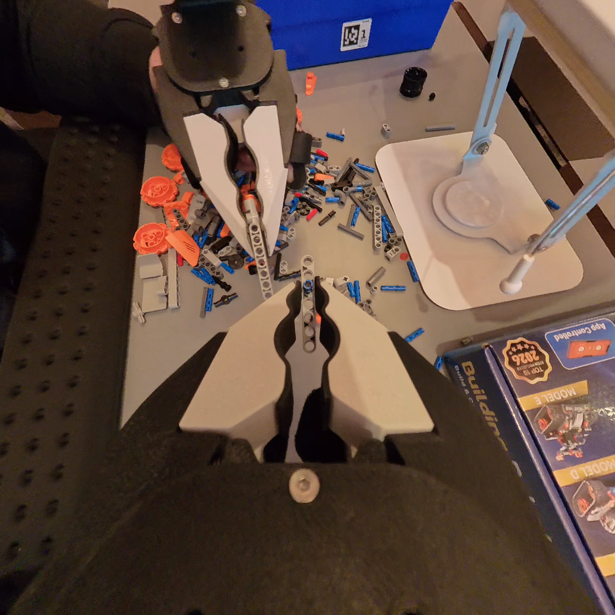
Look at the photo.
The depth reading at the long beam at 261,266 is 18.3 cm.
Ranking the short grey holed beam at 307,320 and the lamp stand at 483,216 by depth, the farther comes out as the lamp stand.
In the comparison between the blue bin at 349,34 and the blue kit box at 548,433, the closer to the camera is the blue kit box.
